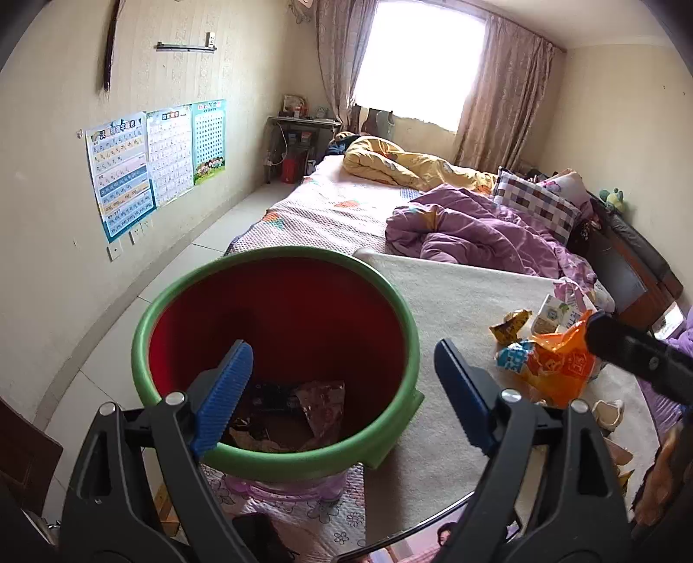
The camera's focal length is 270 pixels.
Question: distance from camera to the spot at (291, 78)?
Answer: Its depth is about 2.35m.

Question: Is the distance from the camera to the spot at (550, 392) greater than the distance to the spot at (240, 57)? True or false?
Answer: False

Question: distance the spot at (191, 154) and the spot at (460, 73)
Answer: About 2.65m.

